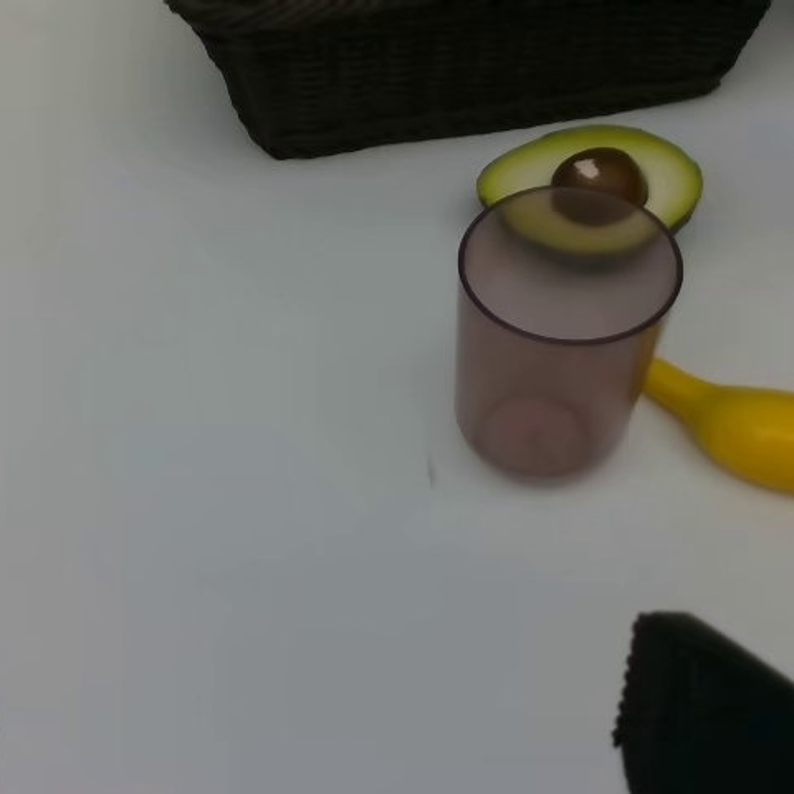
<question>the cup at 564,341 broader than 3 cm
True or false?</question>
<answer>True</answer>
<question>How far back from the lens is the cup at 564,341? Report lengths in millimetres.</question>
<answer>Maybe 295 mm.</answer>
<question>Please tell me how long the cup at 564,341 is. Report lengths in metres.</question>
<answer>It comes to about 0.104 m.</answer>
